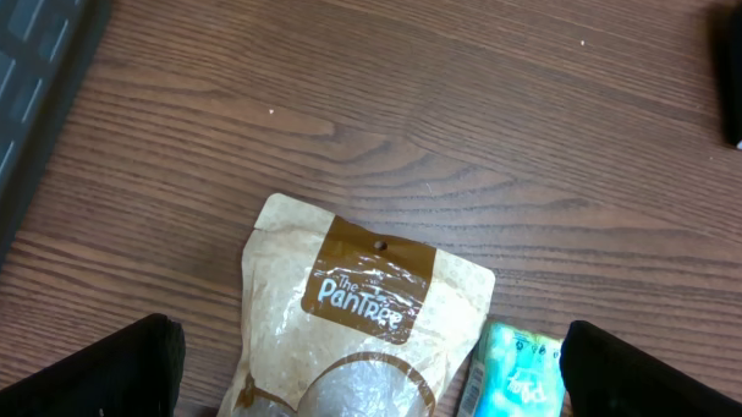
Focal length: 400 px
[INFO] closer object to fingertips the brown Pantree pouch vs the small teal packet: The brown Pantree pouch
